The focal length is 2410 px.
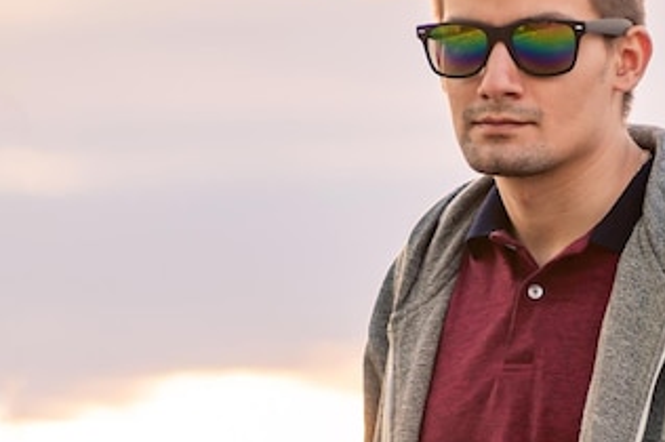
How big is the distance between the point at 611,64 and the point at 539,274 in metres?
0.32

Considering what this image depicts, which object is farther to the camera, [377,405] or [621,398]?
[377,405]

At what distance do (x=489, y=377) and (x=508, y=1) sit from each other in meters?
0.54

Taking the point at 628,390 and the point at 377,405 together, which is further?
the point at 377,405

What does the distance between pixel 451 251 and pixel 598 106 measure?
15.2 inches

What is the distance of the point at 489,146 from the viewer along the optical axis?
3421mm

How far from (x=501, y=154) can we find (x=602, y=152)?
17 centimetres

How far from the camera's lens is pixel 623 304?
3.35 m

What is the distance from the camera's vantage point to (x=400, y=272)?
3.81 m

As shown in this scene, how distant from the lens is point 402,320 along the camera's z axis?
3733mm

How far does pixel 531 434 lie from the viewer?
3.37 meters

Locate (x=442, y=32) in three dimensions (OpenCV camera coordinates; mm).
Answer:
(160, -273, 3486)

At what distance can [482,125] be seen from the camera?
3431 mm

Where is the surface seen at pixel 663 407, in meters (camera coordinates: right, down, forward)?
(0.46, 0.26, 3.29)

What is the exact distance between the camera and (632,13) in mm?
3509

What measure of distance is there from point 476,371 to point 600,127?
1.30 feet

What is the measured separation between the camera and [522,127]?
3.42 m

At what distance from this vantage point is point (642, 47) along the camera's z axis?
3.51 meters

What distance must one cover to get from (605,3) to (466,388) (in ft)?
1.95

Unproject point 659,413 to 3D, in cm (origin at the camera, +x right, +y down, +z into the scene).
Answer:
(45, 26, 330)
